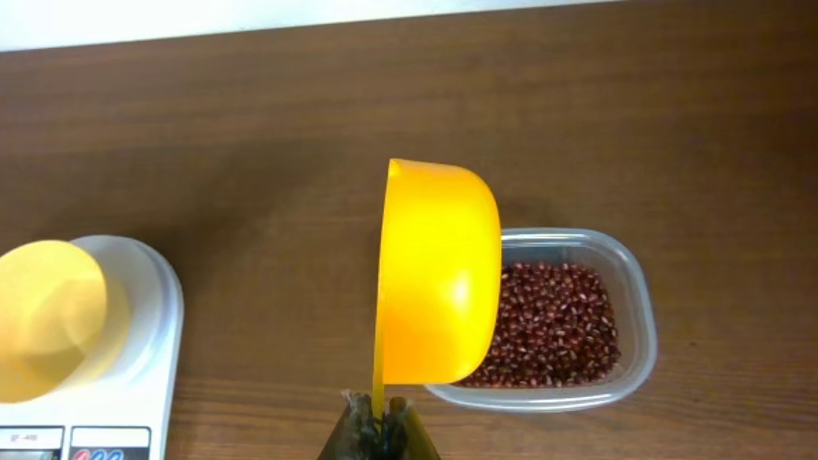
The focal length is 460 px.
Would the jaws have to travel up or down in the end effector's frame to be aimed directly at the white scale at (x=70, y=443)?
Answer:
down
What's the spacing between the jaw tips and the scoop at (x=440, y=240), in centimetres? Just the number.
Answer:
3.9
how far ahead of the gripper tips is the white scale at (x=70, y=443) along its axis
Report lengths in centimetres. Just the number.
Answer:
18.6
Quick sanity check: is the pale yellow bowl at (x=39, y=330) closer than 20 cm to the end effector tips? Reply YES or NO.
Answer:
NO
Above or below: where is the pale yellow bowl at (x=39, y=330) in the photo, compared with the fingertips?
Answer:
above
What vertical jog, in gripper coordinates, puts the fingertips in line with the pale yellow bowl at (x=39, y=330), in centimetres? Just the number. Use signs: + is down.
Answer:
14.0
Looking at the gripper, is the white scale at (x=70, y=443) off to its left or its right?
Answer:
left
